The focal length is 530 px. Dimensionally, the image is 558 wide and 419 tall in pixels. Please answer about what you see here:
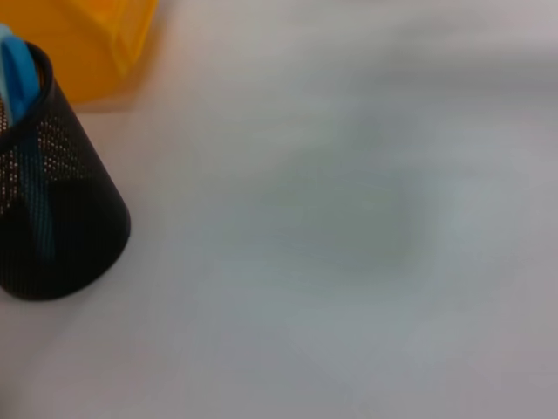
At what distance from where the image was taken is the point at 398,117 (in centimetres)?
32.9

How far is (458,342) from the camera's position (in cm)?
23.7

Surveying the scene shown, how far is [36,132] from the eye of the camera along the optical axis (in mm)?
217

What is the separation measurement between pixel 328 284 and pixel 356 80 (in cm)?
15.7

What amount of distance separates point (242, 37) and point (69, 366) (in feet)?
0.871

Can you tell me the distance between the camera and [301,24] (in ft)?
1.328

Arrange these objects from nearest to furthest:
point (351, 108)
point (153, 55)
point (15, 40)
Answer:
point (15, 40), point (351, 108), point (153, 55)

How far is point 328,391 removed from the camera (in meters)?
0.231

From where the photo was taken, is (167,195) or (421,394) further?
(167,195)

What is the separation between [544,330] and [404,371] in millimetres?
65

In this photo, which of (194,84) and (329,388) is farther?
(194,84)

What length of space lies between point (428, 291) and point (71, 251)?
0.575 feet

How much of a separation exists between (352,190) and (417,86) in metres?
0.096

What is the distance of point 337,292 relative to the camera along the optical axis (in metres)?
0.259

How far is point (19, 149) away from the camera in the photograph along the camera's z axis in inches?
8.43

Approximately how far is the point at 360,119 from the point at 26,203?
0.198 metres

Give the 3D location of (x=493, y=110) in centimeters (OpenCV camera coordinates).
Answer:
(13.3, -6.1, 32.3)

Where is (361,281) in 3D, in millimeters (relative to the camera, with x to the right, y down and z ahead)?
(44, 34, 262)

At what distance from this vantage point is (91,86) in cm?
34.5

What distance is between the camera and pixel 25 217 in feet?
0.780

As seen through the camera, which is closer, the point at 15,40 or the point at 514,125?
the point at 15,40

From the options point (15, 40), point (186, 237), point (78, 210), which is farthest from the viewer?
point (186, 237)

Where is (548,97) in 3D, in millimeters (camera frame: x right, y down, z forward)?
(167, -69, 324)
